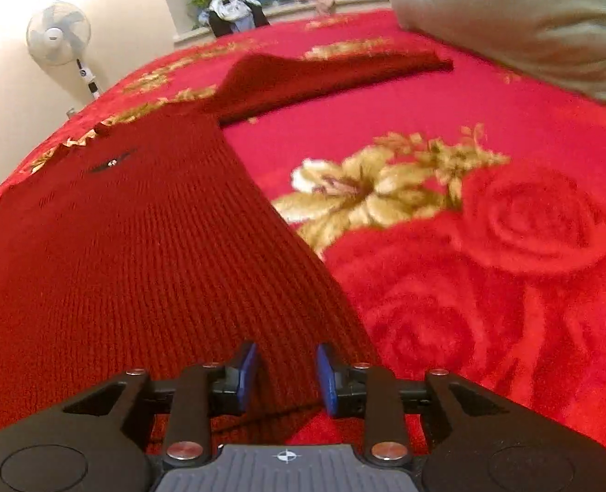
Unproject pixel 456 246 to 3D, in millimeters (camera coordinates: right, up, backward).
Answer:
(97, 1, -205)

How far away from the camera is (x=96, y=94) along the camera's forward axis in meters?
1.787

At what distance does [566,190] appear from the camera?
0.227 metres

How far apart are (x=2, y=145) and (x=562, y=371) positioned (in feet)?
7.156

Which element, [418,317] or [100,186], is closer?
[418,317]

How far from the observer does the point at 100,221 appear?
0.296m

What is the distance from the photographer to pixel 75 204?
346 mm

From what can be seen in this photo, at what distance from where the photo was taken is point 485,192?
239mm

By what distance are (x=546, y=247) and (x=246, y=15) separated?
2.030 m

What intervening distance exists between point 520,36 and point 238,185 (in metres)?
0.559

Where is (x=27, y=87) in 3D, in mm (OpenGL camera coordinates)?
(-1619, 990, -1415)

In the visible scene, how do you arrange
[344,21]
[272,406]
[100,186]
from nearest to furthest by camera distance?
1. [272,406]
2. [100,186]
3. [344,21]

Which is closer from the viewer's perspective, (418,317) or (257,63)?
(418,317)

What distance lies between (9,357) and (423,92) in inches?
21.01

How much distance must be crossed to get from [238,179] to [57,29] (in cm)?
207.9

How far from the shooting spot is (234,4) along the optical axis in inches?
64.13

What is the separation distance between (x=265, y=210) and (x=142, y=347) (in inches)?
5.08

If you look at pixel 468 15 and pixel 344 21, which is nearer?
pixel 468 15

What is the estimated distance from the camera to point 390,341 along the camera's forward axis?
16.7cm

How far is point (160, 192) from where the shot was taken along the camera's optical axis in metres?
0.306

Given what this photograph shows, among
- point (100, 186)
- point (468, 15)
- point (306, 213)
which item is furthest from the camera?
point (468, 15)

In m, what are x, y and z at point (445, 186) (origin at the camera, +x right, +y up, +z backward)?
(0.110, 0.047, -0.252)

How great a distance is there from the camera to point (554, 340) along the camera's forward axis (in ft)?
0.471
